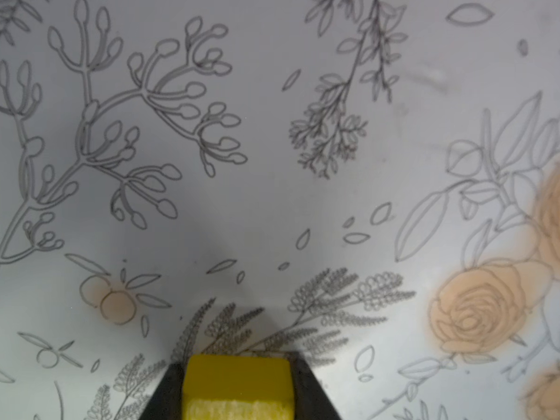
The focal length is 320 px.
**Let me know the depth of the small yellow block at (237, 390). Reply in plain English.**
The range from the camera to the small yellow block at (237, 390) is 8.3 centimeters.

